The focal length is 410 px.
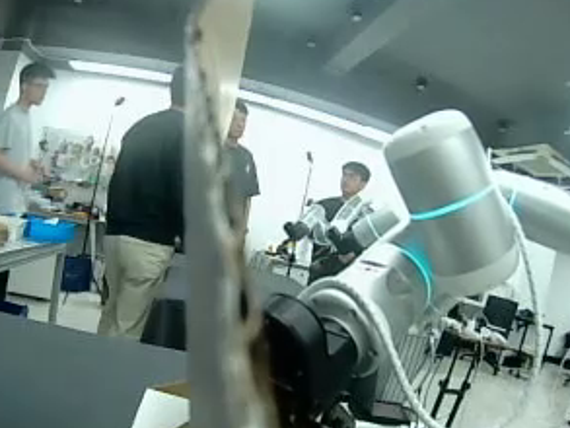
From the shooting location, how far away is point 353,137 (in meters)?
4.803

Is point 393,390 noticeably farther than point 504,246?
Yes

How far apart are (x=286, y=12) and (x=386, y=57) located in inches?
47.92

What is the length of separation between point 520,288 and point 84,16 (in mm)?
6039

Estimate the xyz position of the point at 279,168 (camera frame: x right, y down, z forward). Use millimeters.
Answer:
(-55, -497, 4454)

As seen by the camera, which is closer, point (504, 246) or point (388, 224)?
point (504, 246)

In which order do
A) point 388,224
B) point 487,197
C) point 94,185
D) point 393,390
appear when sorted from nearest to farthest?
1. point 487,197
2. point 388,224
3. point 393,390
4. point 94,185

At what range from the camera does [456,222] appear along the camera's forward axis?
364 millimetres

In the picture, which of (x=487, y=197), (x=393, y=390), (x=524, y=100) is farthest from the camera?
(x=524, y=100)

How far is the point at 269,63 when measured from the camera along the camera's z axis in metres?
4.435

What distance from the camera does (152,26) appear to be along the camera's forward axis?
162.99 inches

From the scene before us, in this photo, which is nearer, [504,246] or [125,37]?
[504,246]

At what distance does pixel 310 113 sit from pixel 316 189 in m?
0.904

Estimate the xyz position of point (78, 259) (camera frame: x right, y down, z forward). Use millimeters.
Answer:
(-1912, 391, 3464)

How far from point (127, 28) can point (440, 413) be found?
4.693m

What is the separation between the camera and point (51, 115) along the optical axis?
4110 mm

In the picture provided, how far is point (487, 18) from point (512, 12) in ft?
0.909

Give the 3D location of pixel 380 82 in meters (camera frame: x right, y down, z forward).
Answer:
(1.202, -1.622, 4.784)

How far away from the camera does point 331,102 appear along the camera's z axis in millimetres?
4655

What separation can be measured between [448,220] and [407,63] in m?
4.493

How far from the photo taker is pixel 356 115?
474.3cm

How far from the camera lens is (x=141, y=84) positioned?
4436 mm

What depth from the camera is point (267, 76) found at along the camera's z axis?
4.446 meters
